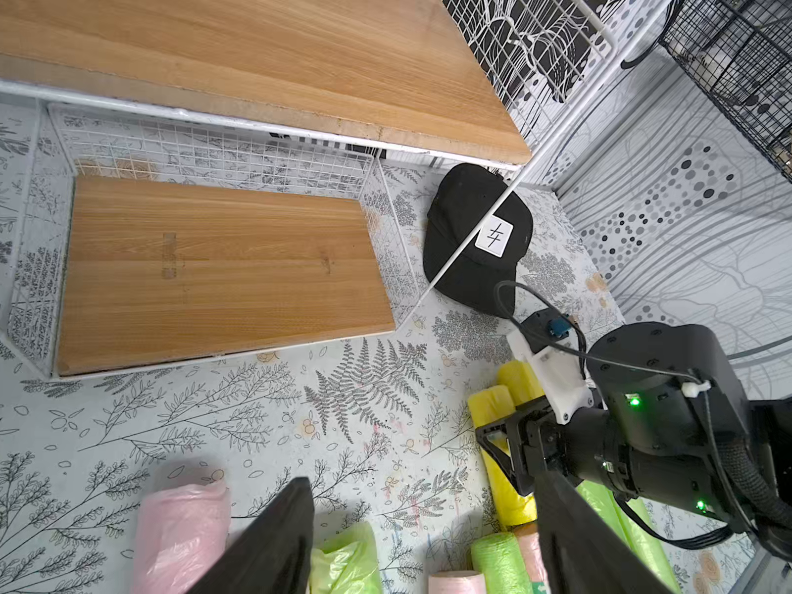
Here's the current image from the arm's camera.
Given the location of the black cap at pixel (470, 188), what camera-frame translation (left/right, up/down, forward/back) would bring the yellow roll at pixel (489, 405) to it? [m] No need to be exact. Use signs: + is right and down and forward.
[-0.01, -0.26, 0.10]

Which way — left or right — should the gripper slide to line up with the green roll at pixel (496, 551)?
right

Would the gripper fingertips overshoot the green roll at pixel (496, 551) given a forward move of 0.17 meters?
Yes.

